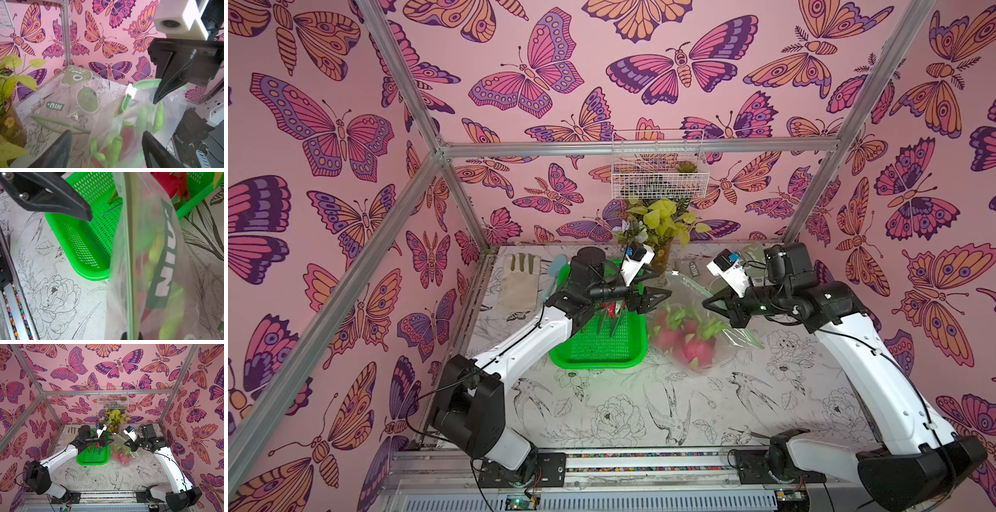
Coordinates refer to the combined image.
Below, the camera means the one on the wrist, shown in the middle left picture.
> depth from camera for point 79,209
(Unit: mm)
Approximately 119 mm.
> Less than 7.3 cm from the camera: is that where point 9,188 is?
No.
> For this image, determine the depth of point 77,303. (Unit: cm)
Approximately 43.5 cm.
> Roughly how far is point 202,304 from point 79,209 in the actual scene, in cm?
Approximately 33.0 cm.
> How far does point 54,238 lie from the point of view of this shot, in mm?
Approximately 523 mm.
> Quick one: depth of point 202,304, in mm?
Approximately 348 mm.
